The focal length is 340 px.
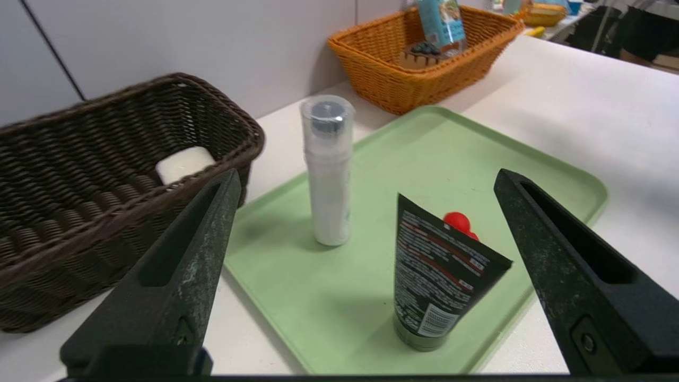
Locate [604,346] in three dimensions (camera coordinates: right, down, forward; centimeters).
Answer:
(5.5, 3.2, 6.9)

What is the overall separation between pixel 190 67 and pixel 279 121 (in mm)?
144

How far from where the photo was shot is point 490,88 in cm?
56.0

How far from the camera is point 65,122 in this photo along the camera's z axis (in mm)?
356

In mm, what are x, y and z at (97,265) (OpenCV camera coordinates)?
(-199, 64, 283)

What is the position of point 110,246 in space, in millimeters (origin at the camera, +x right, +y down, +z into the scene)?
(-183, 47, 276)

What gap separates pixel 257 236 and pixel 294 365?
135 millimetres

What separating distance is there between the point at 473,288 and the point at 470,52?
14.59 inches

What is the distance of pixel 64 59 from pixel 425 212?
0.382m

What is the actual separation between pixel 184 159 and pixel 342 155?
0.219 m

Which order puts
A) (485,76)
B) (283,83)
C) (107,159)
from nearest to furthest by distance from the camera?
1. (107,159)
2. (283,83)
3. (485,76)

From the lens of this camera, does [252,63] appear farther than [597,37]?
No

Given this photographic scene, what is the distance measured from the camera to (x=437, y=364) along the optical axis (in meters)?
0.265

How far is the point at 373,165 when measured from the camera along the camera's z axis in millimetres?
431

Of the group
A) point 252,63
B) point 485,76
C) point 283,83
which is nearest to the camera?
point 252,63

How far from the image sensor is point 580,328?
77 mm

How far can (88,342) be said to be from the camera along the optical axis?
60 mm

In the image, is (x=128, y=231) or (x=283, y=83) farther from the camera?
(x=283, y=83)

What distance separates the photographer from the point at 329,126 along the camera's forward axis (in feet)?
0.817

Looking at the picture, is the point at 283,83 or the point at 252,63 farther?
the point at 283,83

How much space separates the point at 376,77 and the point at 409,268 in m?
0.329

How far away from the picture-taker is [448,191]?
396 mm

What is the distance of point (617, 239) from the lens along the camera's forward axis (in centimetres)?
34.5
